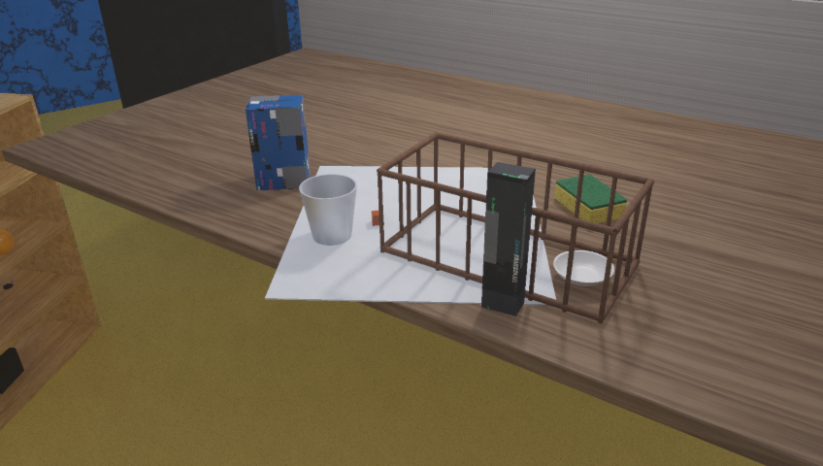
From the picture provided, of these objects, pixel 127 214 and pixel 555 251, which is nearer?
pixel 555 251

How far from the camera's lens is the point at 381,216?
1.028 metres

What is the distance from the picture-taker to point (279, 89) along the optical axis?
177.5 cm

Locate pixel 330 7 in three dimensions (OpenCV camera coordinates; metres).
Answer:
(-0.239, -0.664, 2.013)

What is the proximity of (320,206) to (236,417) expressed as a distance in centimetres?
91.6

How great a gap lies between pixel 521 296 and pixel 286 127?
539 millimetres

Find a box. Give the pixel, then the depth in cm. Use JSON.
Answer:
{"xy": [278, 141], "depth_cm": 121.6}

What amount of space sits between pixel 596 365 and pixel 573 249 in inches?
5.78

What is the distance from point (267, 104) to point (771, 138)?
104.3 cm

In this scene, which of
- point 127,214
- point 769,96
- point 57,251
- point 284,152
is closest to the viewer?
point 284,152

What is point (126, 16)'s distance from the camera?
2.469 metres

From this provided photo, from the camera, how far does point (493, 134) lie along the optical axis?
1.486m

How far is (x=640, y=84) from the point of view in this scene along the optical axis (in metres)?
1.598

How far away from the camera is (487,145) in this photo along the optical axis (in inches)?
41.96

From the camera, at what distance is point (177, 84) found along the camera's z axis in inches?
97.40

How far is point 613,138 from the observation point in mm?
1458

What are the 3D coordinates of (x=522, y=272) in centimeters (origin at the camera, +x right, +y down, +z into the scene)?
(14.5, 5.1, 89.2)

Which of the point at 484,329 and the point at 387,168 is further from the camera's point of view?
the point at 387,168

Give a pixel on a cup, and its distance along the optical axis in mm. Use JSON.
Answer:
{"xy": [329, 212], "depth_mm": 1041}
